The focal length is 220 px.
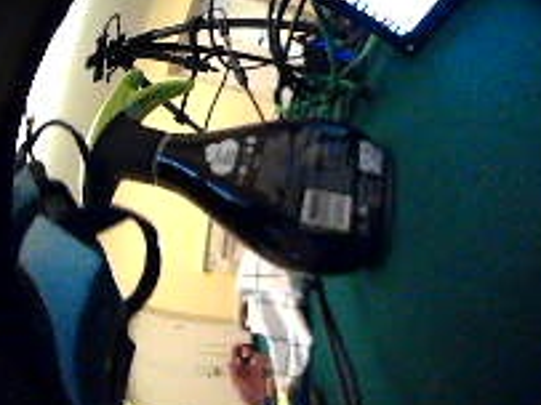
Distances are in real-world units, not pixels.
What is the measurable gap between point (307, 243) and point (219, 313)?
284.2cm

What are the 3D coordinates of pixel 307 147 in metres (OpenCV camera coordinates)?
(0.022, -0.033, 0.131)

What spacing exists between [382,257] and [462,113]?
4.29 inches

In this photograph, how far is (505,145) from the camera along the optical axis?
0.159ft

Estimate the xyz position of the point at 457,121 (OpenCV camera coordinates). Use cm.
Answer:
(9.3, -4.4, 7.8)

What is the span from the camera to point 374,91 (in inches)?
7.46

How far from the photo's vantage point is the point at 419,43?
111 mm

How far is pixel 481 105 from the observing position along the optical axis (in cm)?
6.1

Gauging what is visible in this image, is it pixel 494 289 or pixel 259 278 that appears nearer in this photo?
pixel 494 289

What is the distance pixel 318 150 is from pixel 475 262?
0.107m

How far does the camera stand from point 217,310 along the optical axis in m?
2.535

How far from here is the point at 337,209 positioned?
0.122m

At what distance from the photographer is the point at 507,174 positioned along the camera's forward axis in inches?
1.86

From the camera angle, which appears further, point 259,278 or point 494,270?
point 259,278

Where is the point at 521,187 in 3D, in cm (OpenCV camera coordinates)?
(8.8, -0.4, 4.1)

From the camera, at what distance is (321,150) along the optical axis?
0.130 meters

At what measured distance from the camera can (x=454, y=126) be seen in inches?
3.13

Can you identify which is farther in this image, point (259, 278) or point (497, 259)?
point (259, 278)

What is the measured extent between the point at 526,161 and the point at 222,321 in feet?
9.740

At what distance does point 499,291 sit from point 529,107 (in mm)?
78

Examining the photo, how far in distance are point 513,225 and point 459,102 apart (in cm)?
7.4
